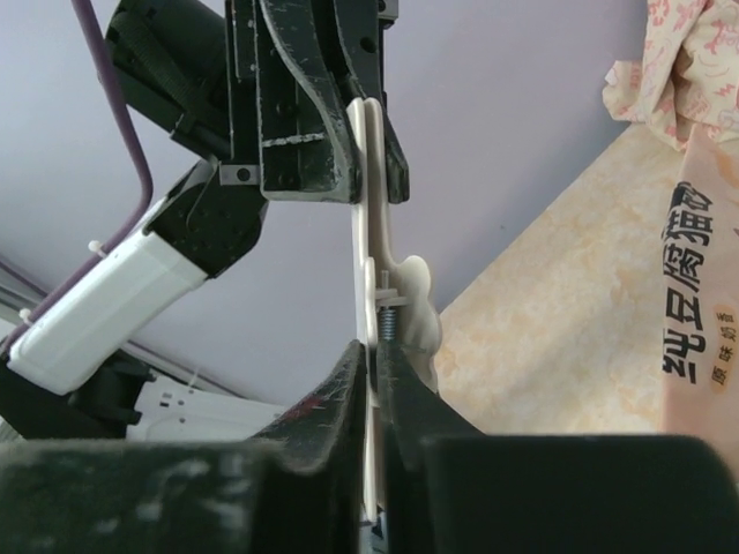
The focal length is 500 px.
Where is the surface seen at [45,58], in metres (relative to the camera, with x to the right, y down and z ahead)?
(-0.354, -0.240, 0.558)

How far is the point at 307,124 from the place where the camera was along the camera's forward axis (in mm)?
198

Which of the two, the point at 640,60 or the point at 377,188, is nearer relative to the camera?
the point at 377,188

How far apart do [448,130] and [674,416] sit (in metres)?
0.520

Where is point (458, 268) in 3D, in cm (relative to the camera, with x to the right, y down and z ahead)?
(14.3, -1.4, 79.0)

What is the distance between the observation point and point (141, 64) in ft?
0.817

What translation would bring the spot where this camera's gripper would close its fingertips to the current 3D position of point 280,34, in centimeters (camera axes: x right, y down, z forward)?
(-3.6, -11.4, 4.3)

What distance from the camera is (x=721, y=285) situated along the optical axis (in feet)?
0.911

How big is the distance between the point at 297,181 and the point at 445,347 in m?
0.538

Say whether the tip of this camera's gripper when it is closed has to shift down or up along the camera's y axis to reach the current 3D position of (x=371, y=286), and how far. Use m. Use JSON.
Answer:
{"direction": "up", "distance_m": 0.019}

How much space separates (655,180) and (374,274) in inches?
20.88

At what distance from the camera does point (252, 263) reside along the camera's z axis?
0.744 m

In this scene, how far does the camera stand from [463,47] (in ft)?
2.054

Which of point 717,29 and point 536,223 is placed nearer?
point 717,29

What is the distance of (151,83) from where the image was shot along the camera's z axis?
0.256m

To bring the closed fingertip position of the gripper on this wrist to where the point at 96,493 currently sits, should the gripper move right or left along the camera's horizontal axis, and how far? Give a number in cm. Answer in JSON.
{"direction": "left", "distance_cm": 1.9}

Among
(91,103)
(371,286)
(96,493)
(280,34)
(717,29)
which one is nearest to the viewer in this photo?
(96,493)

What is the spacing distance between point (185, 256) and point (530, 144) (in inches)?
20.91

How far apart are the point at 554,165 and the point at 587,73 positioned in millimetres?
129

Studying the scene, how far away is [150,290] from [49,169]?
0.371 metres

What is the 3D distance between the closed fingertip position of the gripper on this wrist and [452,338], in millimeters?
575

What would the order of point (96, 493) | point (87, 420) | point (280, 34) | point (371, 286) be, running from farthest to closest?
point (87, 420)
point (280, 34)
point (371, 286)
point (96, 493)

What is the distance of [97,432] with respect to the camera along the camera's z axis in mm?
418

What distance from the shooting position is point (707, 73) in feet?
1.606

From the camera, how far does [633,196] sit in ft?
1.882

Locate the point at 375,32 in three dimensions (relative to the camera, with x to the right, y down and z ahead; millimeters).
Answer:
(3, -102, 209)

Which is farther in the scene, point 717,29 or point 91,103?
point 91,103
